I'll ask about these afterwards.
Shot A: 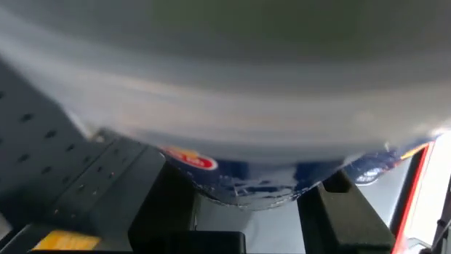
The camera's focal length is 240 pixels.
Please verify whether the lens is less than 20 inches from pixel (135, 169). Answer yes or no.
yes
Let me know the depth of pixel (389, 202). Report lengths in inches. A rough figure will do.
approx. 11 inches
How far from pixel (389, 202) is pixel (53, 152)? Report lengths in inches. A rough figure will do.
approx. 14 inches
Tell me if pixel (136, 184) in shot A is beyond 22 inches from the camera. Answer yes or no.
no
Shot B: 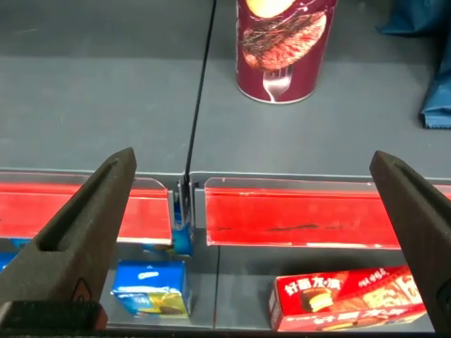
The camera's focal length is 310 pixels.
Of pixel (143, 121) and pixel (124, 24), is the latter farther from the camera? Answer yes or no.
yes
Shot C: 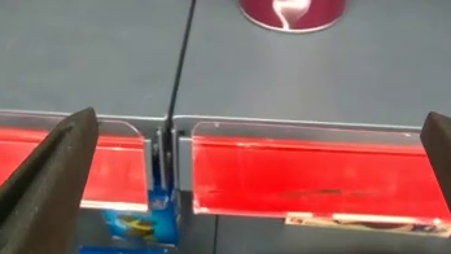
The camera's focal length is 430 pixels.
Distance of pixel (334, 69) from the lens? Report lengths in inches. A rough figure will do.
approx. 10 inches
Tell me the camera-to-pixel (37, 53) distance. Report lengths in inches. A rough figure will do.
approx. 10 inches
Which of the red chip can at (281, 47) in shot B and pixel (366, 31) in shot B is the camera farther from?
pixel (366, 31) in shot B
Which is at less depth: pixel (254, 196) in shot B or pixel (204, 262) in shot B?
pixel (254, 196) in shot B
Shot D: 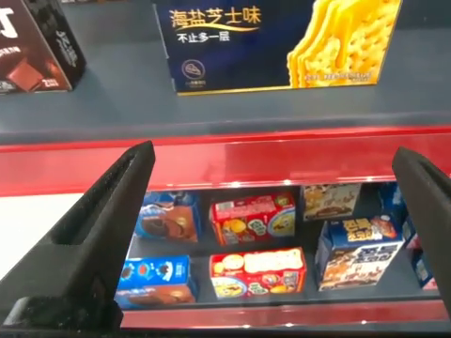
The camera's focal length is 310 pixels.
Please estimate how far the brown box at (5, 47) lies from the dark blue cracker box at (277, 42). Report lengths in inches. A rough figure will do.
approx. 8 inches
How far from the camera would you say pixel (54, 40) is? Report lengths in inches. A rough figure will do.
approx. 10 inches
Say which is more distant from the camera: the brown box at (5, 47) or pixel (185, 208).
pixel (185, 208)
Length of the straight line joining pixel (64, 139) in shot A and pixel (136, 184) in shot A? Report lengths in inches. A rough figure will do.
approx. 4 inches
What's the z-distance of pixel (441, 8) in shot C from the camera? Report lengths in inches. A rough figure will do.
approx. 11 inches
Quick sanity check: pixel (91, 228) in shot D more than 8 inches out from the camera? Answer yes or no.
no
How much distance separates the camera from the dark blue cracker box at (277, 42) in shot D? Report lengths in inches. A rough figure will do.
approx. 9 inches
